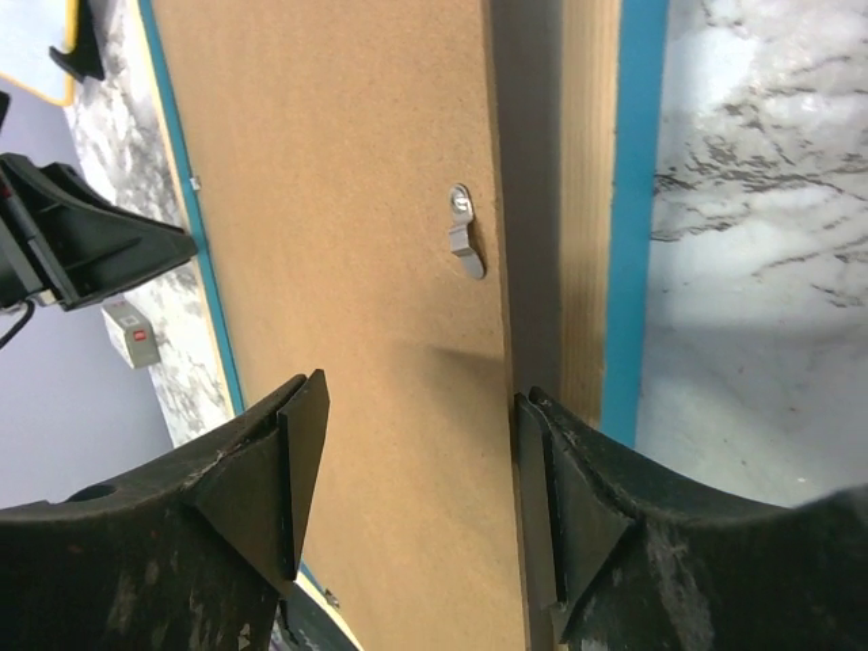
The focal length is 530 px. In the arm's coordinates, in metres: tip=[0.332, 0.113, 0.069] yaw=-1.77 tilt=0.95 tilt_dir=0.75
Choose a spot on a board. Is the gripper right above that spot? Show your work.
Board: at (341, 204)
Spot straight below the gripper: (457, 382)
Gap right in the picture ≈ -0.067 m
Gap up in the picture ≈ 0.045 m
Picture right, in the arm's axes = (cos(yaw), sin(yaw)) = (cos(-1.77), sin(-1.77)) = (-0.198, -0.980)
Picture up, in the arm's axes = (-sin(yaw), cos(yaw)) = (0.980, -0.198)
Move = gap right · picture right + gap up · picture up = -0.067 · (-0.198, -0.980) + 0.045 · (0.980, -0.198) = (0.057, 0.057) m
New position = tip + move = (0.332, 0.113) + (0.057, 0.057) = (0.389, 0.170) m
Length of the move = √(0.057² + 0.057²) = 0.081 m
Lined up (within 0.02 m)? 0.081 ≥ 0.02, so no
